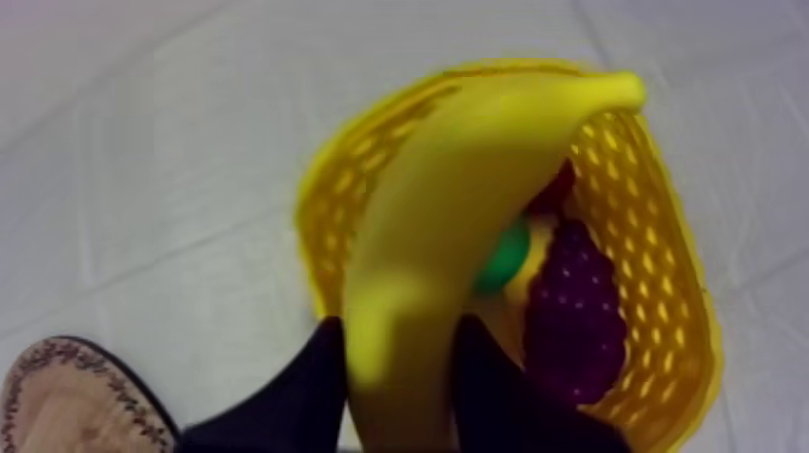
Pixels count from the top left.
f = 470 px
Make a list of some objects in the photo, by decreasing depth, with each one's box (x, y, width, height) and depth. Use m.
- brown shoe: [0, 337, 178, 116]; 0.321 m
- purple toy grapes: [524, 219, 103, 186]; 0.246 m
- yellow plastic basket: [296, 59, 426, 393]; 0.210 m

